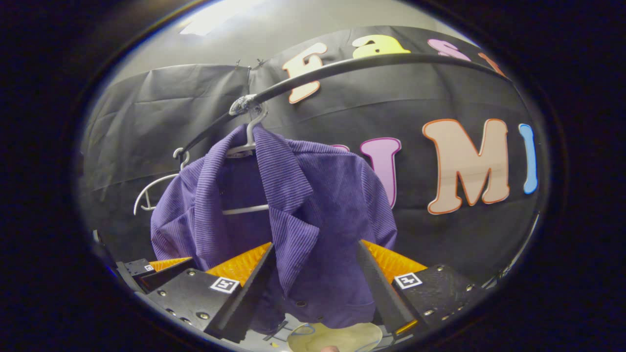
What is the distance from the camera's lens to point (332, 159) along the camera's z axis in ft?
0.715

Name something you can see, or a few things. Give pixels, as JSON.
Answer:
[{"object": "white hanger", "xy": [250, 134]}]

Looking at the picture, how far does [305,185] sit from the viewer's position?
185 millimetres

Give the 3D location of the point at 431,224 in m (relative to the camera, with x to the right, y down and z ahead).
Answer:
(0.353, 0.154, 0.353)

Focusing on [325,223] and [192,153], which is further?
[192,153]

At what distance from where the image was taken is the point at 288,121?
592 millimetres

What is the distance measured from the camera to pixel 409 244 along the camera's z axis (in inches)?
15.44

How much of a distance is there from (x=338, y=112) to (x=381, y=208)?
385mm

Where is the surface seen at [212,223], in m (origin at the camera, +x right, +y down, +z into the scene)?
(-0.125, 0.062, 0.156)

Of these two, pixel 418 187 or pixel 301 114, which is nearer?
pixel 418 187

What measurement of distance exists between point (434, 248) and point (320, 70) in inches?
23.05

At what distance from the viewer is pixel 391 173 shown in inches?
16.11

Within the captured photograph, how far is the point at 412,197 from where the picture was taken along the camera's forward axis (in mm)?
383

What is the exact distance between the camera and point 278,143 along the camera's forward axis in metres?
0.187

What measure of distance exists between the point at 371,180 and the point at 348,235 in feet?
0.336

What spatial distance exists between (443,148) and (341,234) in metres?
0.357

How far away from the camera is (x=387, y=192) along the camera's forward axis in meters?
0.425

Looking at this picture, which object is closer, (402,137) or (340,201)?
(340,201)
